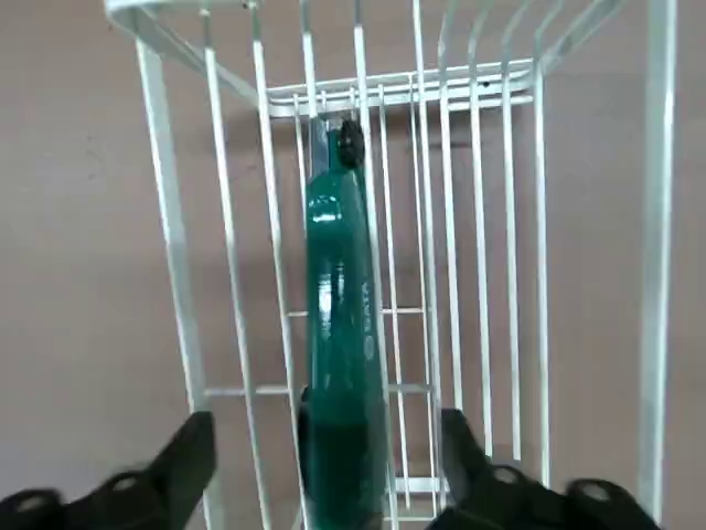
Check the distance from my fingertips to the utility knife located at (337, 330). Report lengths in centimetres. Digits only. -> 3.5
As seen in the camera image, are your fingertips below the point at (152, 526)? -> no
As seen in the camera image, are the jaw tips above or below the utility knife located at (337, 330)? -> below
